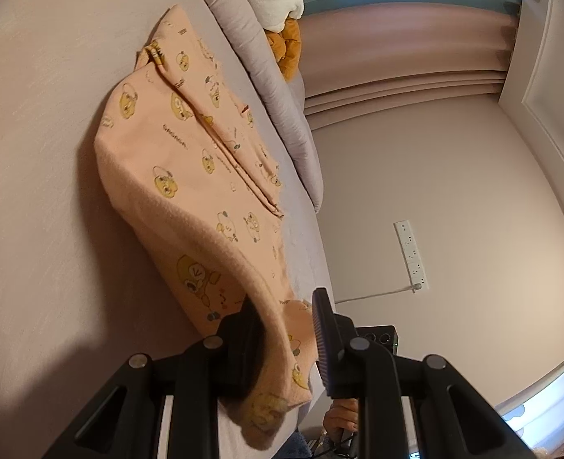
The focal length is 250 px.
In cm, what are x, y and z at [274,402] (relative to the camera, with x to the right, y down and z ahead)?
(-0.3, 5.6, 6.8)

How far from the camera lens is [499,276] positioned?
1055 mm

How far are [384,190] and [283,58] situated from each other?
101.7cm

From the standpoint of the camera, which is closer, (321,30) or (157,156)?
(157,156)

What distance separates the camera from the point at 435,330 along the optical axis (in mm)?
1090

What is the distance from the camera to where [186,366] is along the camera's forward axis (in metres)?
0.062

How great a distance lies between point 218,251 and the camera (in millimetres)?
96

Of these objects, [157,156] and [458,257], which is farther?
[458,257]

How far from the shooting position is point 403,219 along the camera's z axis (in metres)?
1.356

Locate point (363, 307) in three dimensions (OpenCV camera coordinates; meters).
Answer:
(0.432, 0.413, 1.252)

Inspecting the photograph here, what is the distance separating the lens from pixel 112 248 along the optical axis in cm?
11.5

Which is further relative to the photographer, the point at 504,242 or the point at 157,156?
the point at 504,242

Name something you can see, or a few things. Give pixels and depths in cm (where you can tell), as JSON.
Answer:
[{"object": "pink bed sheet", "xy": [32, 169]}, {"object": "grey rolled quilt", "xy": [266, 86], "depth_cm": 59.4}, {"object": "small peach garment", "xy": [184, 160], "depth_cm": 21.1}, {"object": "wall power strip", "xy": [412, 255], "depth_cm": 127.0}]

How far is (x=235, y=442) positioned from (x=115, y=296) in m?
0.148

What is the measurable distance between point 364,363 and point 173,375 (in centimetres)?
5.8

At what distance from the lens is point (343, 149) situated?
164.0 centimetres

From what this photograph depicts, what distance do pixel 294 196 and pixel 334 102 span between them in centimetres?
116.4

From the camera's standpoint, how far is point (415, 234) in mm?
1307
